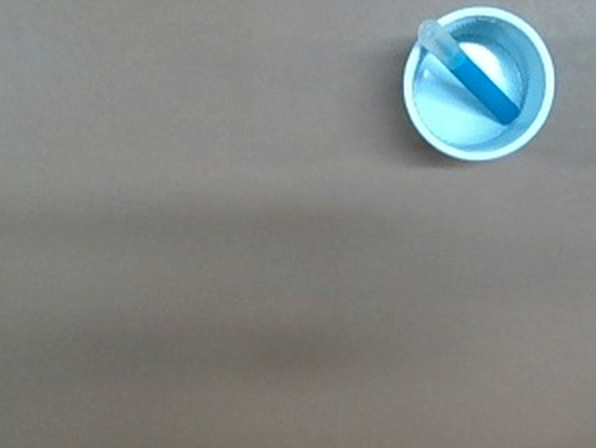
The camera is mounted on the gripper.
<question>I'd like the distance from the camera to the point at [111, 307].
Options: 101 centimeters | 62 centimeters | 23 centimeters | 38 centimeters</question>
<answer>62 centimeters</answer>
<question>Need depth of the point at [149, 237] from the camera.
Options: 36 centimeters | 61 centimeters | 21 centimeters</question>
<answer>61 centimeters</answer>
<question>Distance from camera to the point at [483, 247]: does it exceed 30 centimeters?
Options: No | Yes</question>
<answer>Yes</answer>
